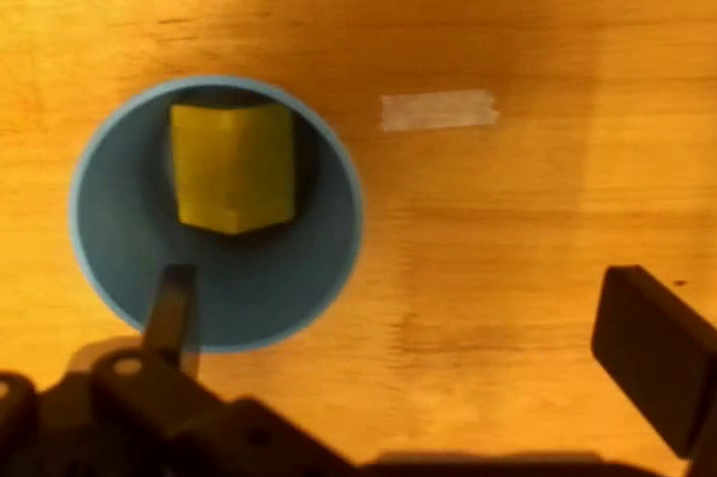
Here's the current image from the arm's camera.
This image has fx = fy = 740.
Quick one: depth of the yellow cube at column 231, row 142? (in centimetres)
24.2 centimetres
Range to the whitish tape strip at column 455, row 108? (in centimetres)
27.1 centimetres
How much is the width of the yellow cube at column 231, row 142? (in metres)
0.041 metres
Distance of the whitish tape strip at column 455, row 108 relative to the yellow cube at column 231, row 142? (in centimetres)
8.7 centimetres
